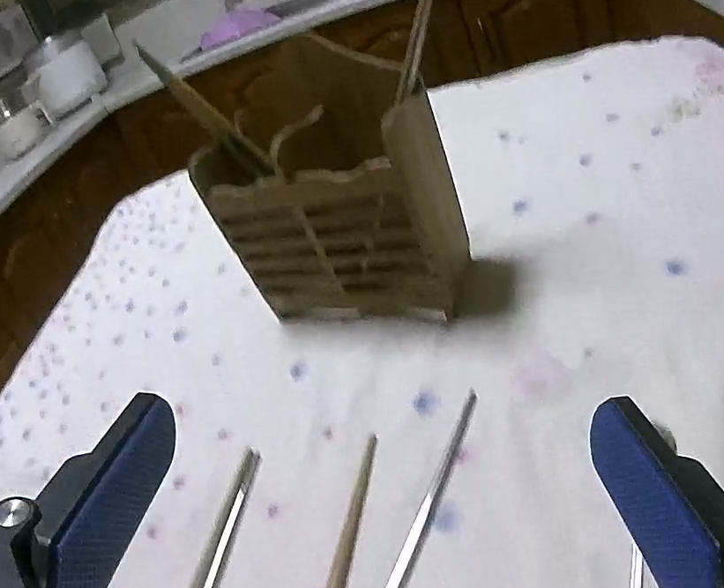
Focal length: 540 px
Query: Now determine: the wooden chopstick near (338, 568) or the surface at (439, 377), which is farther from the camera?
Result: The surface at (439, 377)
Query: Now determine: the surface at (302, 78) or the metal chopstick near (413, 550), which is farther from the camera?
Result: The surface at (302, 78)
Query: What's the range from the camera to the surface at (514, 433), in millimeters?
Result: 264 millimeters
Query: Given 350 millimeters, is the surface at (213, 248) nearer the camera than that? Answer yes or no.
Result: No
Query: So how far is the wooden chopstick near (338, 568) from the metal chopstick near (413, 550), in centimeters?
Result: 4 centimeters
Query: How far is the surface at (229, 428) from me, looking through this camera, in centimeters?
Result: 34 centimeters
